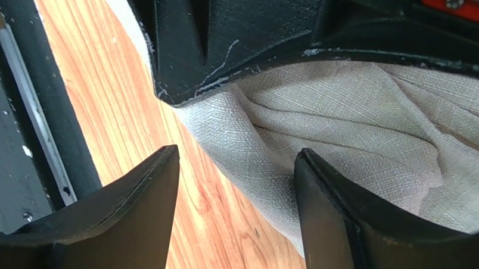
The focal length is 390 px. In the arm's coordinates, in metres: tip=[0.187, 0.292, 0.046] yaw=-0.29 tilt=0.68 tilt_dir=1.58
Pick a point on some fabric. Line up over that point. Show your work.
Fabric: at (478, 152)
Going straight down, the gripper lands at: (237, 152)
Offset right in the picture ≈ 0.095 m
Offset up in the picture ≈ -0.002 m
Picture right, in the arm's axes = (cos(yaw), sin(yaw)) = (cos(-0.29), sin(-0.29)) = (0.958, -0.286)
Picture up, in the arm's axes = (-sin(yaw), cos(yaw)) = (0.286, 0.958)
Move = offset right × picture right + offset up × picture up = 0.095 × (0.958, -0.286) + (-0.002) × (0.286, 0.958) = (0.090, -0.029) m
Target = tip + move = (0.187, 0.292) + (0.090, -0.029) = (0.277, 0.263) m
Length of the move = √(0.090² + (-0.029)²) = 0.095 m
Lined up already (within 0.02 m)? 0.095 ≥ 0.02, so no
